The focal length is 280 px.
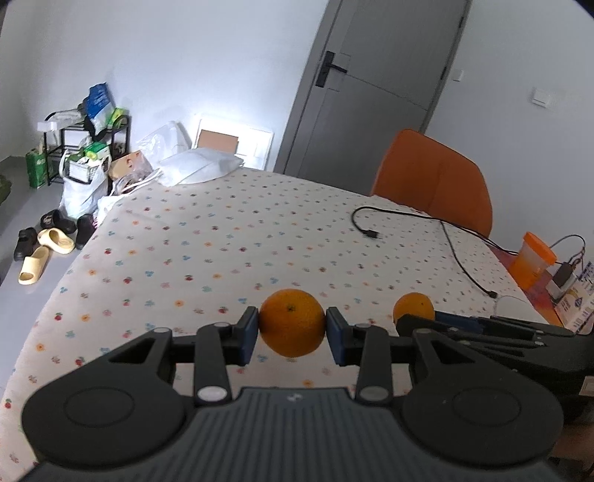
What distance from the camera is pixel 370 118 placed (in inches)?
61.01

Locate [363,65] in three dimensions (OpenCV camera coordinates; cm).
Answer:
(41.1, -108.2, 134.7)

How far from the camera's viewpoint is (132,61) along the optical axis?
1170 mm

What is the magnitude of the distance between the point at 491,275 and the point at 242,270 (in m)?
0.474

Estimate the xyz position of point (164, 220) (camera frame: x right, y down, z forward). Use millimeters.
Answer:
(-148, -32, 290)

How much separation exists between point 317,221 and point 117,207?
0.268m

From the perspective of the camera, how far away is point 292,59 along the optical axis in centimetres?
132.0

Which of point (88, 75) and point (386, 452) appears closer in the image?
point (386, 452)

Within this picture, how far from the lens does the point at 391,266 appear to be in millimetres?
353

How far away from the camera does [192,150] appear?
1.232 ft

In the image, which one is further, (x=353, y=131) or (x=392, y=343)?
(x=353, y=131)

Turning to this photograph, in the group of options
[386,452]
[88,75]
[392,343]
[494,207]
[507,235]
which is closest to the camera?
[386,452]

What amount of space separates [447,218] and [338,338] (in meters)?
0.839

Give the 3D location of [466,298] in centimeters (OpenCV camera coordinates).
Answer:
(25.4, 7.5, 34.4)

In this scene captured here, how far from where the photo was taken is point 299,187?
475 millimetres

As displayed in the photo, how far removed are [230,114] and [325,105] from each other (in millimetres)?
568

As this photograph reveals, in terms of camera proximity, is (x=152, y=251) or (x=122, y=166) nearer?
(x=152, y=251)

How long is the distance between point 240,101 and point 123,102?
30.50 inches

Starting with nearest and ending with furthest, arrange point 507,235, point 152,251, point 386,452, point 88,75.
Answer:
1. point 386,452
2. point 152,251
3. point 507,235
4. point 88,75

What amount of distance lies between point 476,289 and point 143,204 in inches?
19.82

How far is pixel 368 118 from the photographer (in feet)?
5.081

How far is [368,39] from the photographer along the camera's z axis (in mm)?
1244

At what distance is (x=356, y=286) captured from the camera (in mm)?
298
